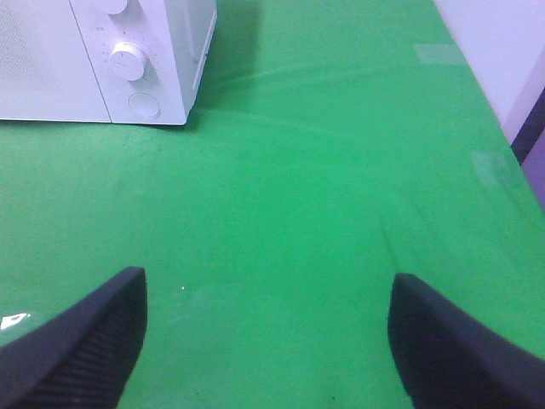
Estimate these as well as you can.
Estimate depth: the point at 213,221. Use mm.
448 mm or so.
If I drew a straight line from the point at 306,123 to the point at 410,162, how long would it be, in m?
0.139 m
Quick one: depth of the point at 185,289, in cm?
Maybe 39.6 cm.
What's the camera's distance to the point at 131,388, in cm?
It's roughly 34.1 cm from the lens.
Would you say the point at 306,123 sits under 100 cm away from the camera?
Yep
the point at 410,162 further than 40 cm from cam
Yep
